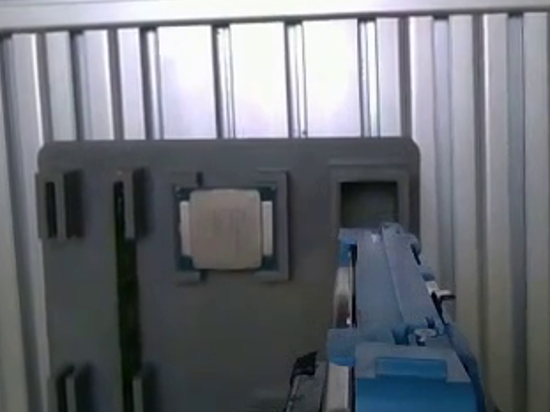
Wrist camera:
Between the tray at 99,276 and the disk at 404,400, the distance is thirty centimetres.
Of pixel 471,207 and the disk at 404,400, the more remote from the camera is pixel 471,207.
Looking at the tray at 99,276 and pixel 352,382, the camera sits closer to pixel 352,382.
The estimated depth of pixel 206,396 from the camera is thirty-nine centimetres.
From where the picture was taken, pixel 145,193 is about thirty-seven centimetres away.
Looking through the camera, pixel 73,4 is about thirty-eight centimetres away.
